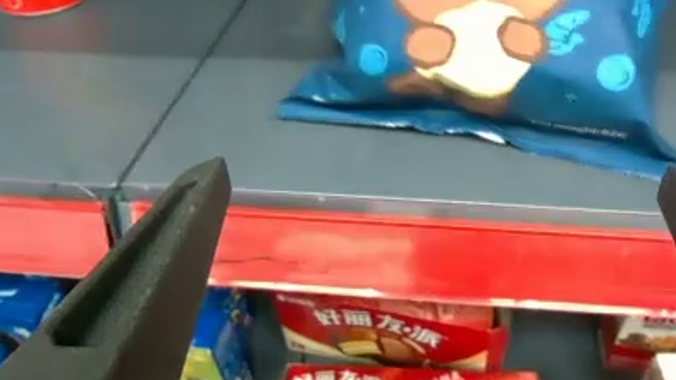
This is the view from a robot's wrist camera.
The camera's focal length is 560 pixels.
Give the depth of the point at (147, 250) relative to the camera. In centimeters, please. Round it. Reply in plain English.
I'd say 10 cm.
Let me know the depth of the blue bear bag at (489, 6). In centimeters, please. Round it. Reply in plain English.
About 27 cm.
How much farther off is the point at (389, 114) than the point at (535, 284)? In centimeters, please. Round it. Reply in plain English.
Roughly 5 cm farther from the camera.
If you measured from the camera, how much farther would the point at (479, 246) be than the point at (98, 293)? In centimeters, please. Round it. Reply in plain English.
Something like 17 cm.
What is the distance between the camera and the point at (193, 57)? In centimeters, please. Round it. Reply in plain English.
39 cm, roughly.
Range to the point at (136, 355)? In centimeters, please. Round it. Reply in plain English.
Close to 8 cm.
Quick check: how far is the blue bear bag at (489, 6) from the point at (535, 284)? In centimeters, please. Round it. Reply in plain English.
Roughly 13 cm.
